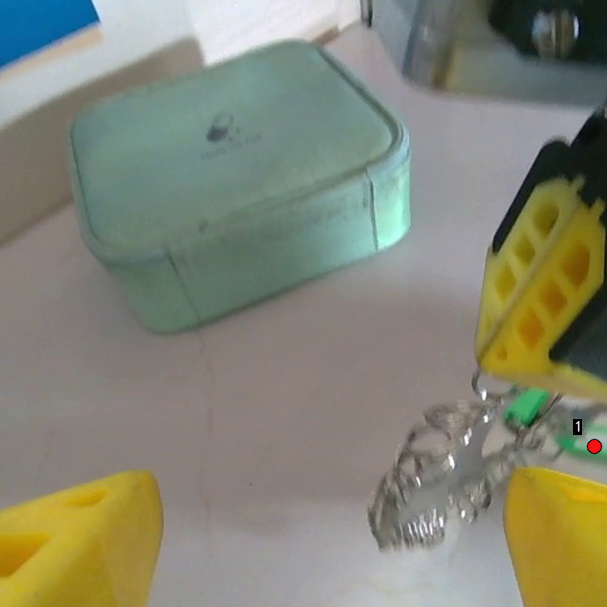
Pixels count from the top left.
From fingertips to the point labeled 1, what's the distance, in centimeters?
29

